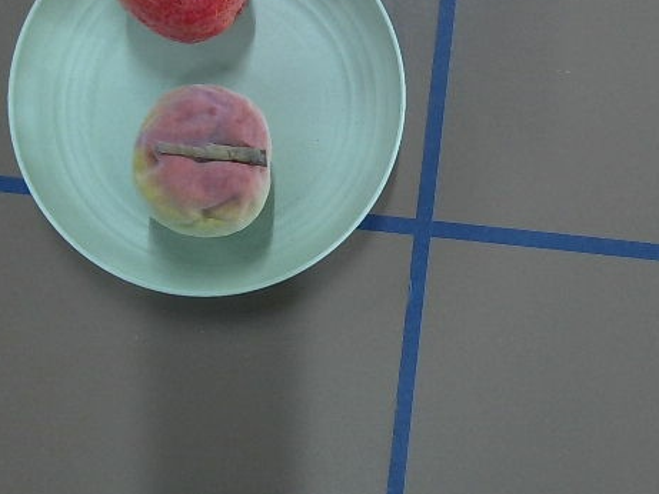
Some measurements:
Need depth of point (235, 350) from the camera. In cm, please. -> roughly 41.0 cm
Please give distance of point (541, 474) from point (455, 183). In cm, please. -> roughly 18.6 cm
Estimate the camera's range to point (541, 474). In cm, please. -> roughly 40.3 cm
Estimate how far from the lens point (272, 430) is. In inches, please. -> roughly 16.1 in
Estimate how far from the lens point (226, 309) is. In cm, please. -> roughly 41.1 cm
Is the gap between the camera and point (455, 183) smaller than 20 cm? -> no
